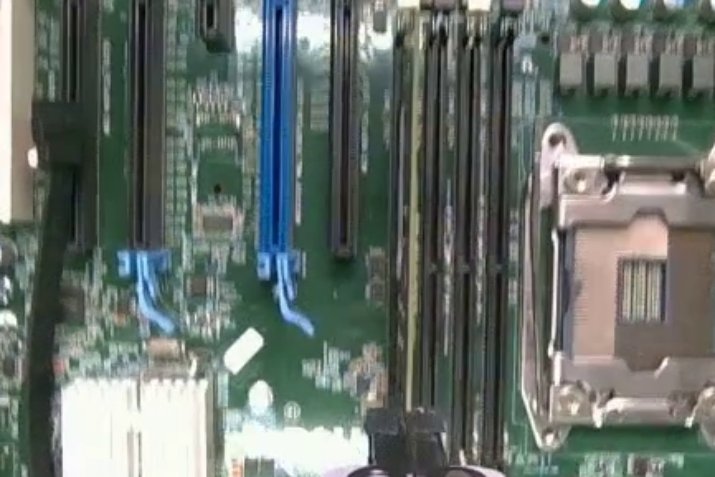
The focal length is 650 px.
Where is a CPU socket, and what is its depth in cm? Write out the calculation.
Position in the image: (649, 261)
Edges: (641, 157), (641, 425)
Size in pixels = 425 − 157 = 268 px
True size ≈ 8.5 cm
Depth = focal length × true size ÷ size in pixels = 650 × 8.5 ÷ 268 = 20.6 cm
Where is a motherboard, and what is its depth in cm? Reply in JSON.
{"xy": [433, 98], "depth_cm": 20.4}
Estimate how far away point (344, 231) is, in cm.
20.2
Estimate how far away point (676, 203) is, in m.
0.204
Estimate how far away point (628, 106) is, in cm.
20.8
